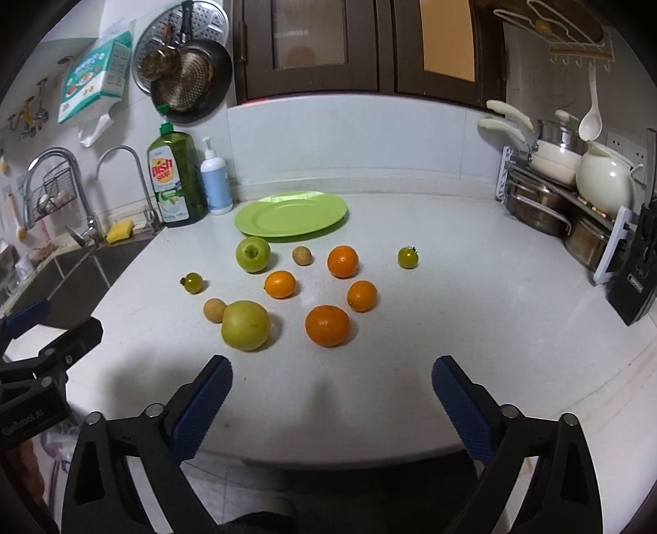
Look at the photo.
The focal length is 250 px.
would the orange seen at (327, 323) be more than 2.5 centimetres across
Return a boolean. True
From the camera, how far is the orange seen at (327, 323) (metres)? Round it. Around 0.23 metres
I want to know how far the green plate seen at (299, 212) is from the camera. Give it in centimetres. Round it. Around 50 centimetres
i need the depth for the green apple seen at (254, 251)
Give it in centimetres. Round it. Around 33 centimetres
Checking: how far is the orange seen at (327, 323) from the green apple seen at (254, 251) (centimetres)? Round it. Around 16 centimetres
